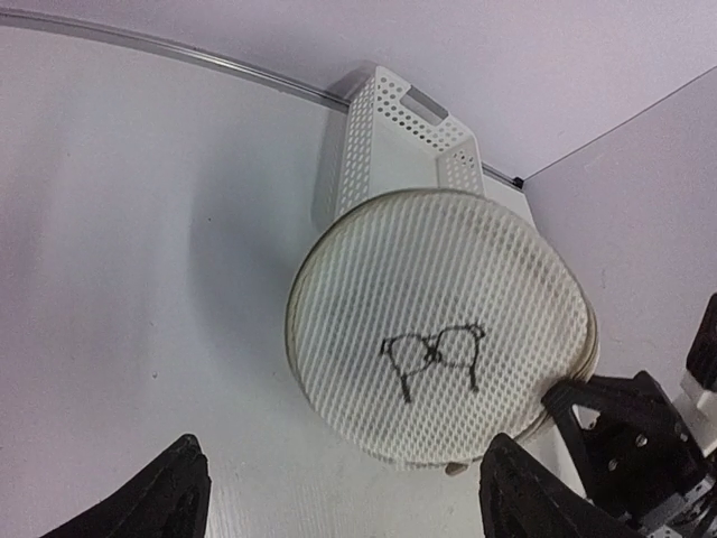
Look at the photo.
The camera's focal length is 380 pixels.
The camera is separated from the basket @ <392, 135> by 23.1 inches.
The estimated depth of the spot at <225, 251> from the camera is 13.9 inches.
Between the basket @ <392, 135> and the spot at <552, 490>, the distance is 22.9 inches.
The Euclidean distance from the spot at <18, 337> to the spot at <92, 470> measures 4.6 inches.
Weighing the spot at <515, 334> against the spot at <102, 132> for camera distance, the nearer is the spot at <515, 334>.
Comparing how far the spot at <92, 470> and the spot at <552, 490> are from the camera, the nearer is the spot at <552, 490>.
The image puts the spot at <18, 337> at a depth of 8.5 inches.
